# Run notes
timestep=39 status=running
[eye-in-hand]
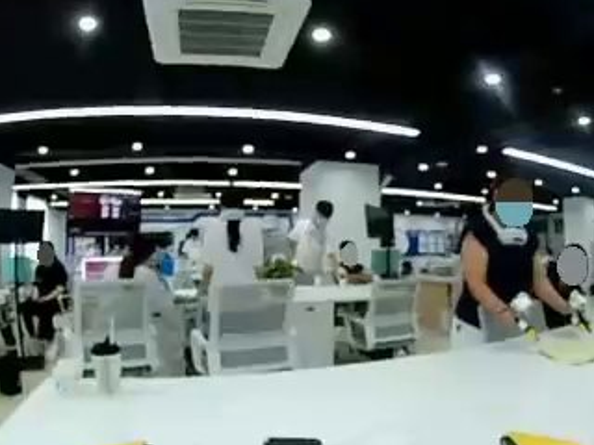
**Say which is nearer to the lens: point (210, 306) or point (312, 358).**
Point (210, 306), it seems.

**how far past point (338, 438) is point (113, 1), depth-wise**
by 1.43 metres

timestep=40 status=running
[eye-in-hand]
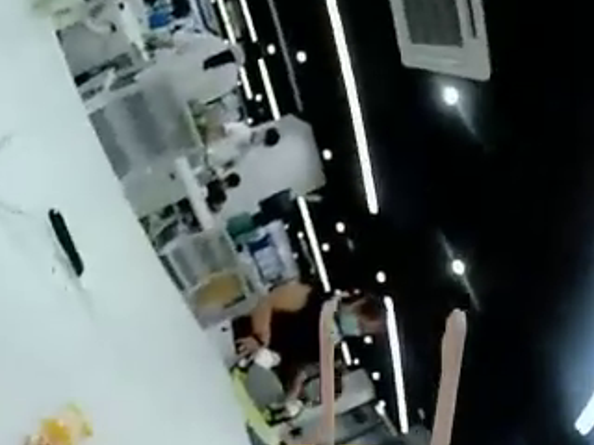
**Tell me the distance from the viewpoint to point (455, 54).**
2.09 metres or so.

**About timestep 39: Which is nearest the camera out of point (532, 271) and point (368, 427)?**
Point (368, 427).

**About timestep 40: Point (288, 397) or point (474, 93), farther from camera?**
point (474, 93)

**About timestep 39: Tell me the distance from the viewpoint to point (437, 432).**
0.77 metres.

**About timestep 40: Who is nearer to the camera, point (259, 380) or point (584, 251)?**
Point (259, 380) sits closer.

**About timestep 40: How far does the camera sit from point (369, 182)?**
The camera is 4.50 metres from point (369, 182).

